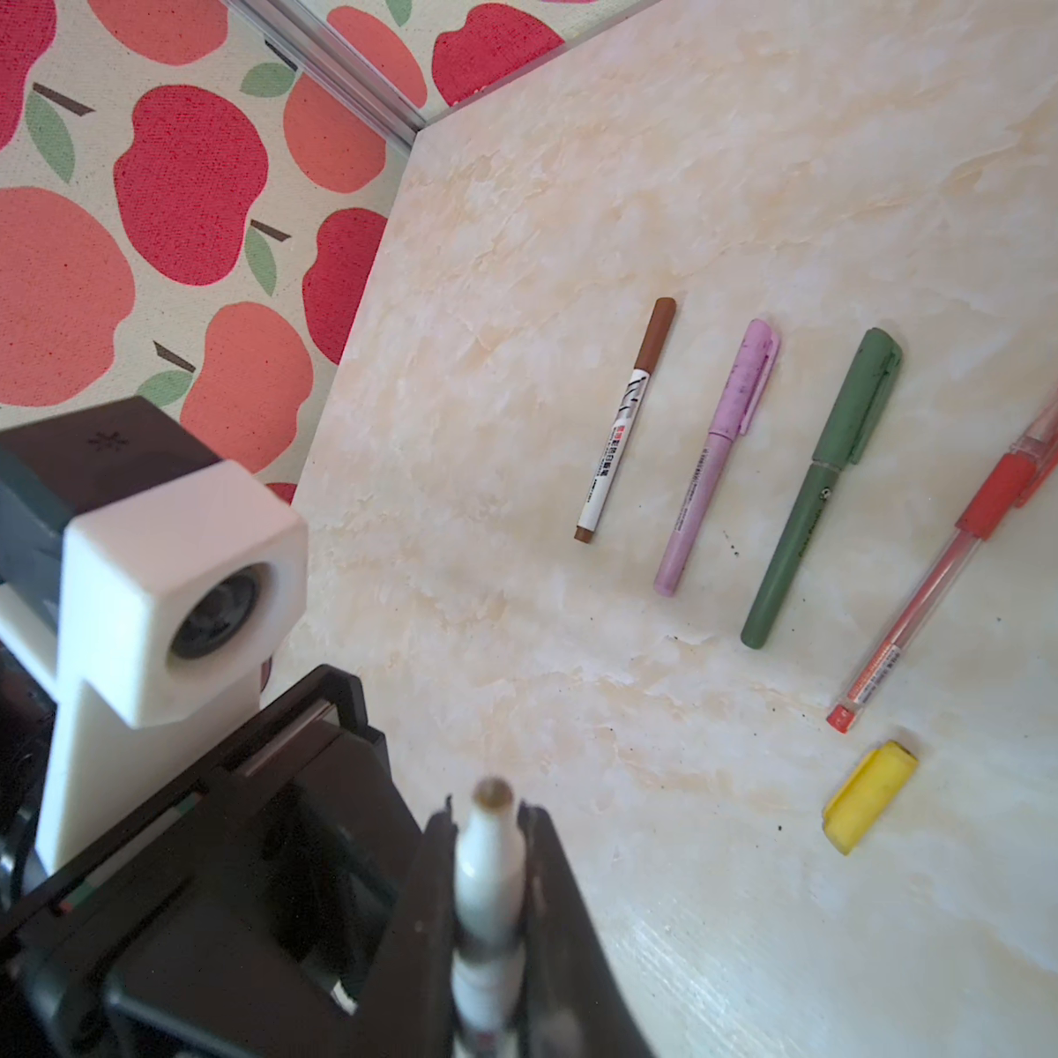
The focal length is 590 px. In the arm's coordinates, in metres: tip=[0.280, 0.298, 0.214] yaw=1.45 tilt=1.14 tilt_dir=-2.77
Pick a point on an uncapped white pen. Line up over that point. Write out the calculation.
Uncapped white pen: pixel (488, 871)
Spot straight below the gripper: (859, 826)
Error right in the image ~ 0.016 m, ignoring height (the point only appears left of the landing spot because of the viewpoint)
Error up in the image ~ -0.002 m
Image right, in the arm's axes = (cos(yaw), sin(yaw)) = (cos(1.45), sin(1.45)) = (0.121, 0.993)
Image up, in the arm's axes = (-sin(yaw), cos(yaw)) = (-0.993, 0.121)
Move = error right * image right + error up * image up = 0.016 * (0.121, 0.993) + (-0.002) * (-0.993, 0.121) = (0.004, 0.016) m
Target = tip + move = (0.280, 0.298) + (0.004, 0.016) = (0.284, 0.314) m
Length of the move = sqrt(0.004**2 + 0.016**2) = 0.016 m
Lined up before moving (within 0.02 m)? 0.016 < 0.02, so yes
